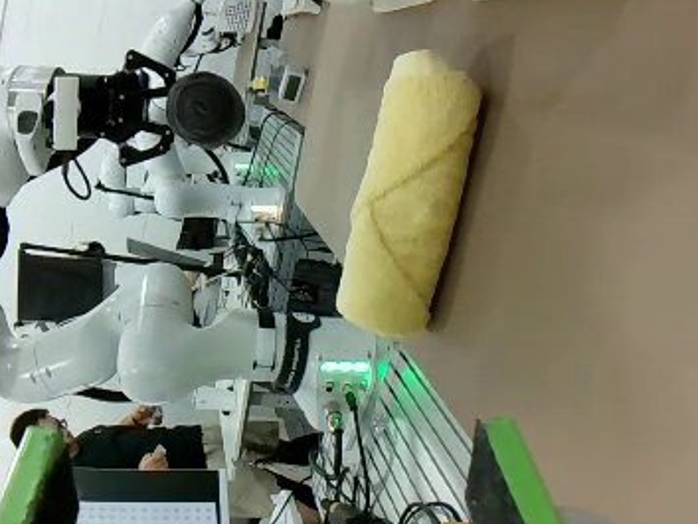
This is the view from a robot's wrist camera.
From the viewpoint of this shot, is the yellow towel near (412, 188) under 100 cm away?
yes
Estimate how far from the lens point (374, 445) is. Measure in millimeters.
roughly 1079 mm
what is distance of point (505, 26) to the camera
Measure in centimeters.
roughly 54.0 cm
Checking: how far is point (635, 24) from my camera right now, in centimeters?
roughly 37.2 cm
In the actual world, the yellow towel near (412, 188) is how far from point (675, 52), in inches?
roughly 9.9 in
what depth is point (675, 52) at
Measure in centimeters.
roughly 33.8 cm
